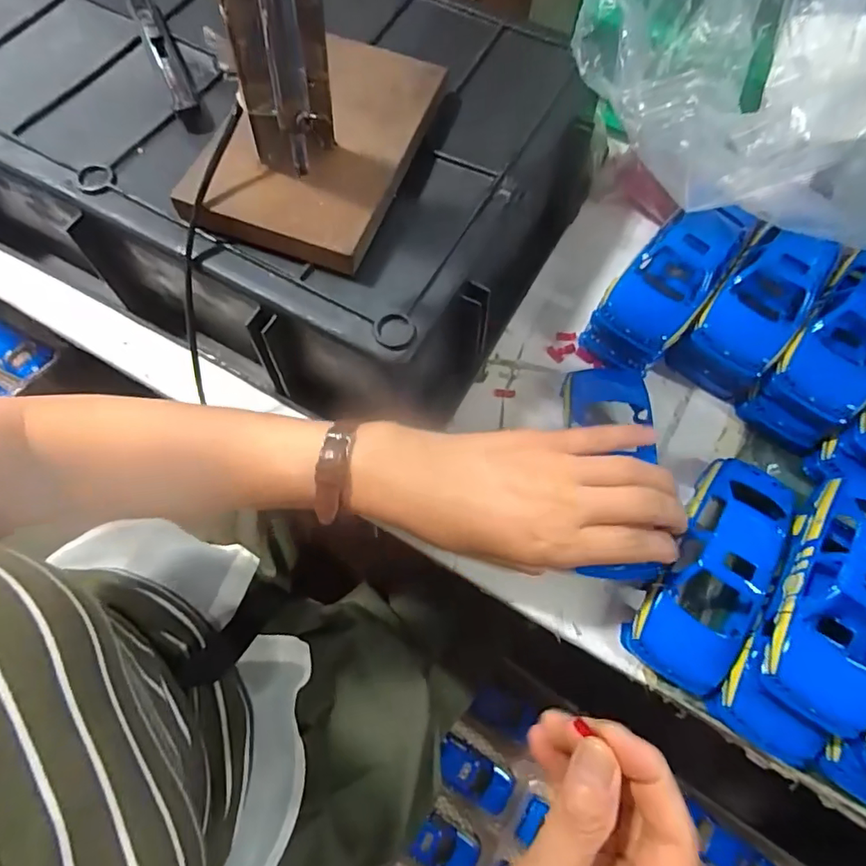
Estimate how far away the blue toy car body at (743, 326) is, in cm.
32.9
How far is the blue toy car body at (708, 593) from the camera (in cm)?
28.9
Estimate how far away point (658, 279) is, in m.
0.317
